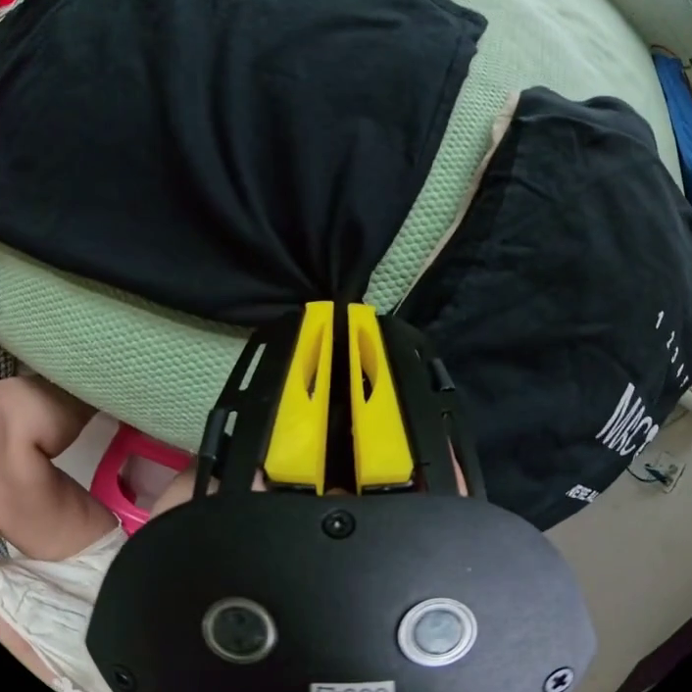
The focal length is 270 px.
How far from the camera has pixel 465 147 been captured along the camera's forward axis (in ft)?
0.430

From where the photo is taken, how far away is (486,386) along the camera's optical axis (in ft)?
0.436

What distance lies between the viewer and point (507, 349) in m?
0.128

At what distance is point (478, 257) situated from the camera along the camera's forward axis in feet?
0.425

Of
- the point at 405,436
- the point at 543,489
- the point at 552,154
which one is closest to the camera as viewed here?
the point at 405,436

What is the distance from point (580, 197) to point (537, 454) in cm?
15.0

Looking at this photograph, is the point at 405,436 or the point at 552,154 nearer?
the point at 405,436

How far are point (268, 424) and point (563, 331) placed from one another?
0.145 m

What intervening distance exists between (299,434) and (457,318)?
10.2 centimetres

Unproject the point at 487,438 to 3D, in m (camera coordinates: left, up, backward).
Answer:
(-0.073, -0.050, -0.129)

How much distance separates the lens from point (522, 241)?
120 millimetres

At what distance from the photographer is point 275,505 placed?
5.1 cm

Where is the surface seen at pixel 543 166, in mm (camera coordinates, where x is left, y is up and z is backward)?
(-115, 100, -110)

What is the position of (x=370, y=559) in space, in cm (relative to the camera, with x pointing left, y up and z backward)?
(-0.4, -4.1, -4.4)

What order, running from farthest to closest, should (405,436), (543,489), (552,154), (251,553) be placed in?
(543,489)
(552,154)
(405,436)
(251,553)

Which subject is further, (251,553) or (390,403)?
(390,403)

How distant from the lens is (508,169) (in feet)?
0.391

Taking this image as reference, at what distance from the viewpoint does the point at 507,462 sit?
0.136 meters

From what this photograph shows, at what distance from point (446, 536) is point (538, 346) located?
117 millimetres

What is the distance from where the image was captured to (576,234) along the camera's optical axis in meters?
0.108

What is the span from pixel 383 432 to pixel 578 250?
14.0 cm

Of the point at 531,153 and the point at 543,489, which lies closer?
the point at 531,153
